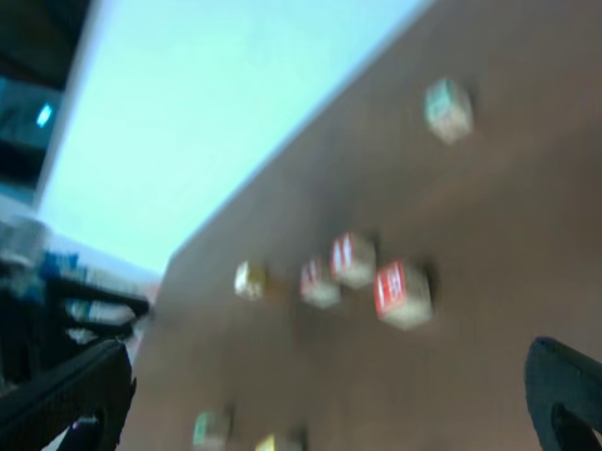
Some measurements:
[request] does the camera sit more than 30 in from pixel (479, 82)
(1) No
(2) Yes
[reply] 1
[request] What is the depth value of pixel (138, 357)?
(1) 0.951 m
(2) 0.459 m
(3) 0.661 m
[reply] 1
